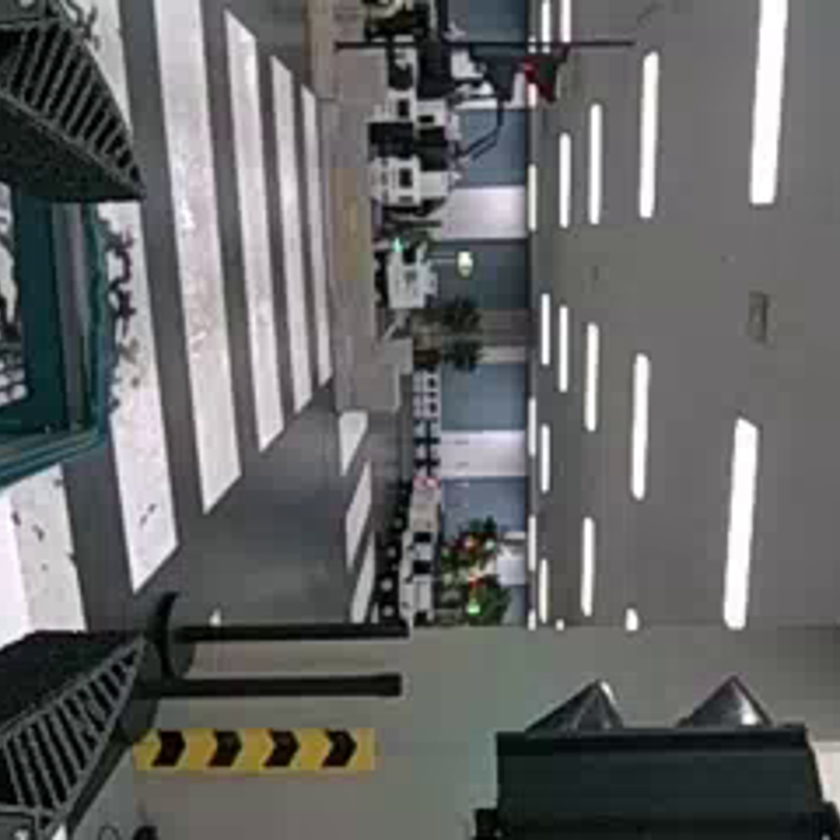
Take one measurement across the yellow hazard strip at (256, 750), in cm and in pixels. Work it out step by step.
True size ≈ 78.5 cm
Opposite edges: (134, 750), (376, 750)
Apparent size = 376 − 134 = 242 px
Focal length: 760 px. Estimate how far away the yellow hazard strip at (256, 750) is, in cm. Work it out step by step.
Depth = focal length × true size ÷ apparent size = 760 × 78.5 ÷ 242 = 246.5 cm
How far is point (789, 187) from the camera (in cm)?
356.6
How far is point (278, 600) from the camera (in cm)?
443.3
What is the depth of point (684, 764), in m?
1.688
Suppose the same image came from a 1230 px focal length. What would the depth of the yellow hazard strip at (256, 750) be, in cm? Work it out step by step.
Depth = focal length × true size ÷ apparent size = 1230 × 78.5 ÷ 242 = 399.0 cm
